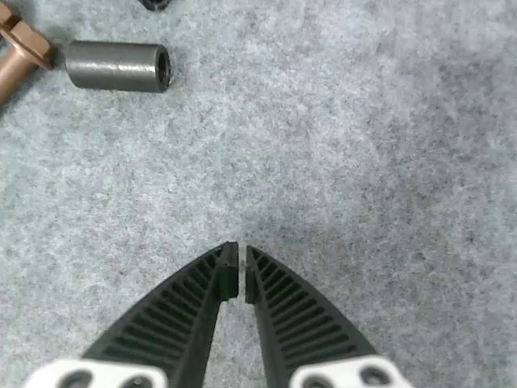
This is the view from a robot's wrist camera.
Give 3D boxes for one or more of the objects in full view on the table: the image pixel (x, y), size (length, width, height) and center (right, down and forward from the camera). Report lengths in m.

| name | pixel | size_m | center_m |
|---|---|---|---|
| dark metal cylinder | [91, 65] | [0.035, 0.016, 0.015] | [-0.053, -0.047, 0.142] |

